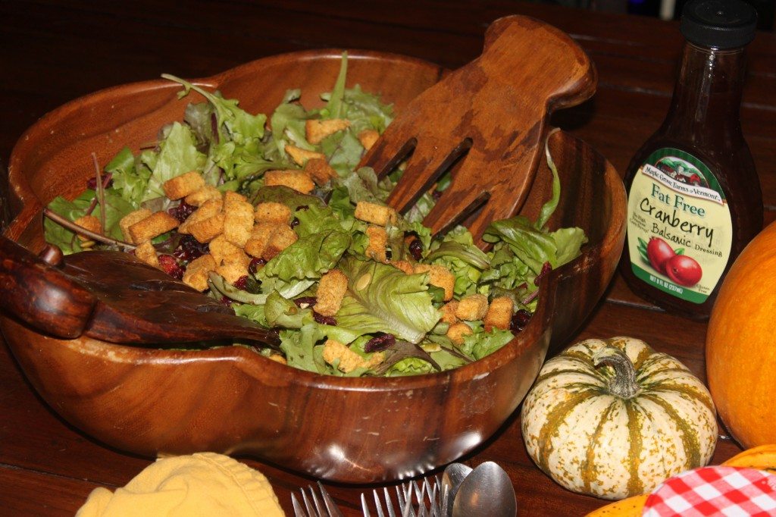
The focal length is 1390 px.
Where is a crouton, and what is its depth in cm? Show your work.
Pixel: (348, 357)
Edge pixels: (323, 352), (379, 363)
Apparent span = sqrt((379 - 323)**2 + (363 - 352)**2) = 57 px
Real span ~ 2.9 cm
Depth = focal length * real span / apparent span = 1390 * 2.9 / 57 = 70.7 cm
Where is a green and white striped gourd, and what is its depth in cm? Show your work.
Pixel: (617, 418)
Edge pixels: (521, 416), (715, 421)
Apparent span = sqrt((715 - 521)**2 + (421 - 416)**2) = 194 px
Real span ~ 10.0 cm
Depth = focal length * real span / apparent span = 1390 * 10.0 / 194 = 71.6 cm
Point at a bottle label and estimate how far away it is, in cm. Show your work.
Pixel: (678, 225)
Edge pixels: (668, 148), (689, 301)
Apparent span = sqrt((689 - 668)**2 + (301 - 148)**2) = 154 px
Real span ~ 8.9 cm
Depth = focal length * real span / apparent span = 1390 * 8.9 / 154 = 80.3 cm
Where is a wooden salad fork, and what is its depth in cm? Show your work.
Pixel: (484, 125)
Edge pixels: (402, 211), (568, 36)
Apparent span = sqrt((568 - 402)**2 + (211 - 36)**2) = 241 px
Real span ~ 14.4 cm
Depth = focal length * real span / apparent span = 1390 * 14.4 / 241 = 83.1 cm
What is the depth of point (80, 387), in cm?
65.3
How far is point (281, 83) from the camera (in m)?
0.906
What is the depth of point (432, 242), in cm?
82.4
